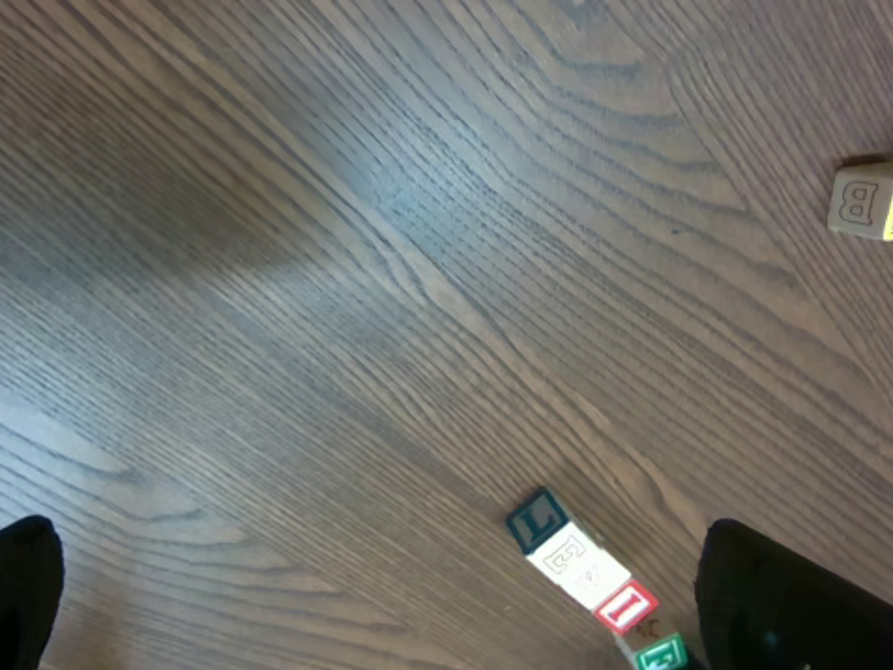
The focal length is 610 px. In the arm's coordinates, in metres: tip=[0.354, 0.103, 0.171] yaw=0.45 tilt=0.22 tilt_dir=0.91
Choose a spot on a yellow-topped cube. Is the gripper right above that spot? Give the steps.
Yellow-topped cube: pixel (890, 197)
Spot straight below the gripper: (287, 272)
Error right in the picture ≈ 0.264 m
Error up in the picture ≈ 0.032 m
Picture right, in the arm's axes = (cos(yaw), sin(yaw)) = (cos(0.45), sin(0.45)) = (0.900, 0.435)
Picture up, in the arm's axes = (-sin(yaw), cos(yaw)) = (-0.435, 0.900)
Move = error right × picture right + error up × picture up = 0.264 × (0.900, 0.435) + 0.032 × (-0.435, 0.900) = (0.224, 0.144) m
Target = tip + move = (0.354, 0.103) + (0.224, 0.144) = (0.578, 0.247) m
Length of the move = √(0.224² + 0.144²) = 0.266 m
Lined up (within 0.02 m)? 0.266 ≥ 0.02, so no
